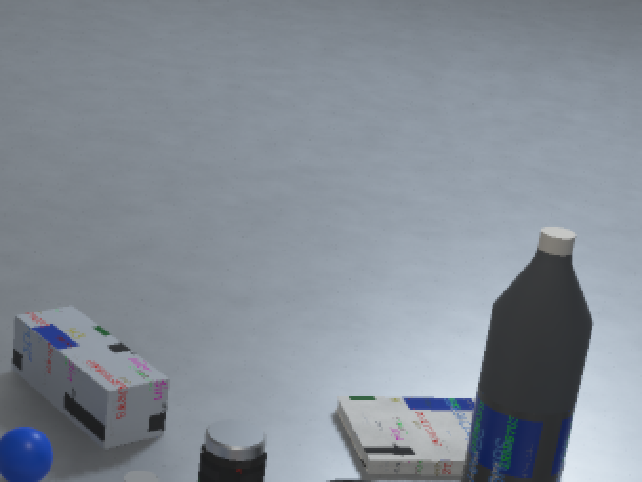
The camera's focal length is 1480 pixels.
Operator: does the bottle at x=530, y=387 sit closer to the lens than the spot at x=84, y=336 does
Reply YES or NO.
Robot: YES
Operator: does the spot at x=412, y=341 sit closer to the lens than the spot at x=578, y=324 does
Reply YES or NO.
Robot: NO
Operator: Compute the norm of the vector from the bottle at x=530, y=387 to the spot at x=412, y=341. (in feet) Answer in a sentence.
Robot: The vector from the bottle at x=530, y=387 to the spot at x=412, y=341 has a length of 1.7 feet.
Operator: Depth reading at the spot at x=433, y=454, in feet? Answer in a sentence.
Robot: The camera is separated from the spot at x=433, y=454 by 5.1 feet.
Operator: Does the spot at x=159, y=381 fall at a range of less than 10 feet from the camera? Reply YES or NO.
Robot: YES
Operator: Next, the distance between the spot at x=159, y=381 and the spot at x=84, y=336. (in feet) Answer in a sentence.
Robot: The spot at x=84, y=336 lies at a distance from the spot at x=159, y=381 of about 0.4 feet.
Operator: How far does the spot at x=509, y=402 lie from the point of view of this shot, in feet? Answer in a sentence.
Robot: The camera depth at the spot at x=509, y=402 is 4.4 feet.
Operator: How far into the scene is the spot at x=98, y=404, counting from the camera, in feet? Answer in a sentence.
Robot: Seen from the camera, the spot at x=98, y=404 lies at a depth of 4.9 feet.
